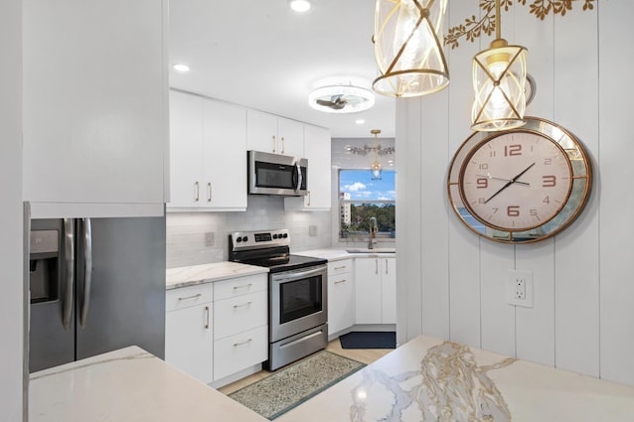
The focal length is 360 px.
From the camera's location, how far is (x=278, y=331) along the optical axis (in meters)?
3.11

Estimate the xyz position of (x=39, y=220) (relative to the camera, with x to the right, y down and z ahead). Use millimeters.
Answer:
(-1135, 41, 1451)

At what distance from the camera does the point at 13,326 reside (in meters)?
0.25

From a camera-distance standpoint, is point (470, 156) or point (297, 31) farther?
point (297, 31)

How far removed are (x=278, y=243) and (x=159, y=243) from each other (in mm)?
2152

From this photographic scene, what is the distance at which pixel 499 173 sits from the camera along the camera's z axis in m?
1.29

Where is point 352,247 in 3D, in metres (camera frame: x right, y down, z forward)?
(0.46, 0.48, 4.62)

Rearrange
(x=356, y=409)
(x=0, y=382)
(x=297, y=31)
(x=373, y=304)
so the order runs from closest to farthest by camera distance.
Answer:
(x=0, y=382), (x=356, y=409), (x=297, y=31), (x=373, y=304)

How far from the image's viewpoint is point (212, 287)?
2.69 m

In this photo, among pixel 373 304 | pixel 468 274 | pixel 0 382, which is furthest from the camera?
pixel 373 304

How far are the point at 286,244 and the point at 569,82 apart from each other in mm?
3149

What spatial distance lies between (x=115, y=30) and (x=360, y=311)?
11.8 ft

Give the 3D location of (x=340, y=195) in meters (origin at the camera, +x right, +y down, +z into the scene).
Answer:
(0.31, -0.21, 4.70)

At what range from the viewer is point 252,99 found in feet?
10.1

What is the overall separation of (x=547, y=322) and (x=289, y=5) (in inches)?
66.9

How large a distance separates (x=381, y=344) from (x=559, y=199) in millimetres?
2925

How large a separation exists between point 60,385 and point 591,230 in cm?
171

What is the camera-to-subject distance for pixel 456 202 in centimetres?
138

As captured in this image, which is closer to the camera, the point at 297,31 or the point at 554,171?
the point at 554,171

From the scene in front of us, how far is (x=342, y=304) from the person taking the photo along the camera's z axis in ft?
12.6

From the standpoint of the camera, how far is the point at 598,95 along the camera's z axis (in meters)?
1.11

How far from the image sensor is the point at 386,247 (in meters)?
4.57

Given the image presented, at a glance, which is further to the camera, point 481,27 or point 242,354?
point 242,354
